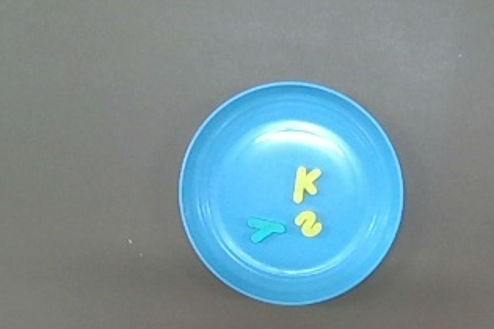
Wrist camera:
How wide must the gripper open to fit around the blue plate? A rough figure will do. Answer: 20 cm
